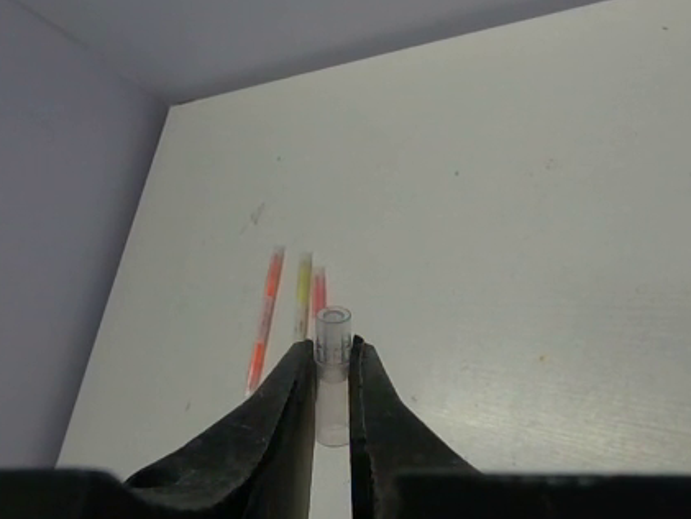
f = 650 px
the surface at (283, 339) depth from viewpoint - 24.3 in
shallower of the surface at (535, 457) and the surface at (109, 191) - the surface at (535, 457)
depth at the surface at (141, 202) - 34.3 in
range offset the surface at (296, 36) behind the surface at (276, 424) - 23.9 in
the surface at (74, 104) distance to camera - 33.0 in
est. distance the surface at (141, 202) to the surface at (283, 339) - 14.3 in
